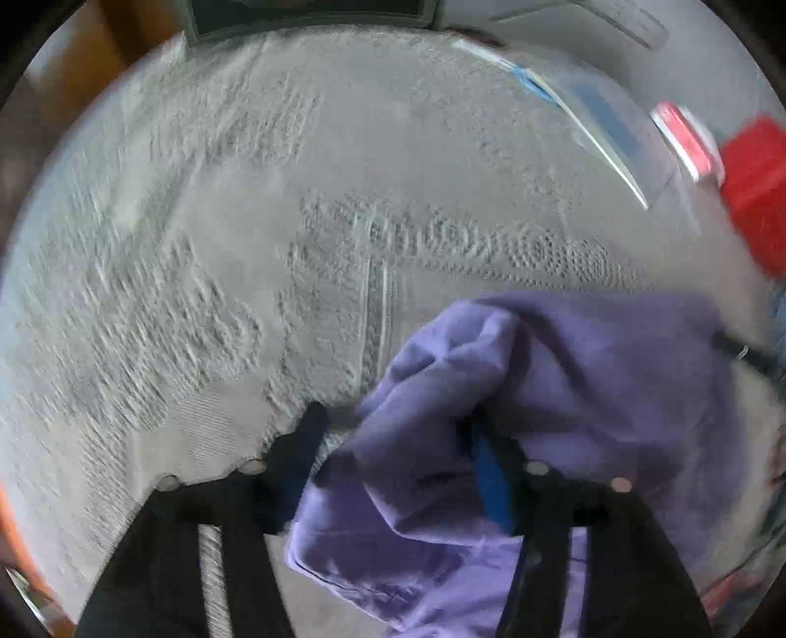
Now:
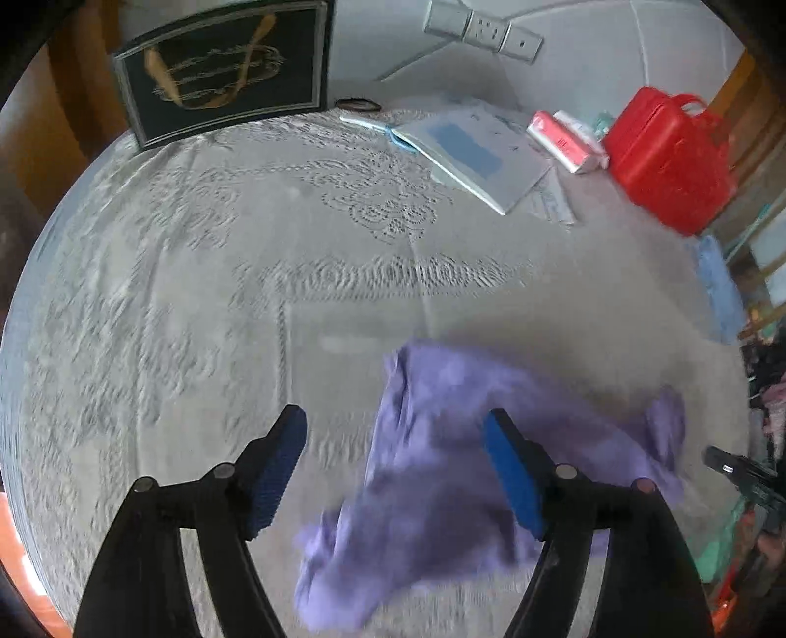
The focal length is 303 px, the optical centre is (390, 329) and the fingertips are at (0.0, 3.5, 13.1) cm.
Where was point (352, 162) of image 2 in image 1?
[480, 91]
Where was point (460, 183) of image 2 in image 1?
[604, 155]
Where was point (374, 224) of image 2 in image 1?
[513, 175]
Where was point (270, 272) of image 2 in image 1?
[362, 211]
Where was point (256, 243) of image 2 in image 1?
[340, 168]
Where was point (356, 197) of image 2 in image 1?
[489, 134]
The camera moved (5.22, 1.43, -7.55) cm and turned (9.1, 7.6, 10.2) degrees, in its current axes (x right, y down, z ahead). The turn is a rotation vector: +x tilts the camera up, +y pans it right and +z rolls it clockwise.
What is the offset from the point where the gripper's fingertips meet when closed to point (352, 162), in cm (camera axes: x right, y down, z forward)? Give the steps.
In image 1: (480, 91)
Lens distortion: too large to triangulate
Depth ≈ 28.1 cm
Right of the camera ≈ -3.9 cm
Down from the camera ≈ -17.5 cm
Offset = (right, down, depth) - fingertips = (-3.9, -17.5, 28.1) - (0.0, 3.5, 13.1) = (-3.9, -21.0, 15.0) cm
Is that point where the fingertips would close? no
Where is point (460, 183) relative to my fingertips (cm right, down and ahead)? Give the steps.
In image 1: (604, 155)
Lens distortion: too large to triangulate
Depth ≈ 29.5 cm
Right of the camera ≈ 7.6 cm
Down from the camera ≈ -15.8 cm
Offset = (right, down, depth) - fingertips = (7.6, -15.8, 29.5) - (0.0, 3.5, 13.1) = (7.6, -19.3, 16.4) cm
Is that point where the fingertips would close? no
